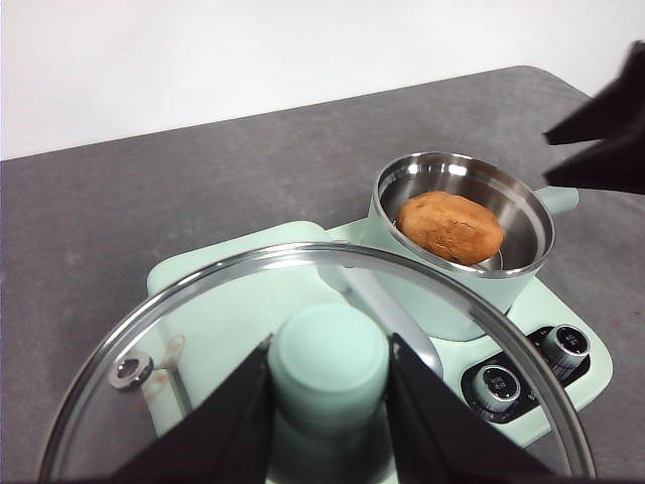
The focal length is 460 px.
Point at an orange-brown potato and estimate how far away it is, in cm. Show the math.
Position in the image: (450, 227)
Edge pixels: (401, 205), (500, 247)
Size in pixels = √((500 − 401)² + (247 − 205)²) = 108 px
Physical size ≈ 9.2 cm
Distance = focal length × physical size ÷ size in pixels = 460 × 9.2 ÷ 108 = 39.2 cm
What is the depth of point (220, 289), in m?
0.38
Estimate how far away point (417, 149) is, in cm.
70.9
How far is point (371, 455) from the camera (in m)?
0.11
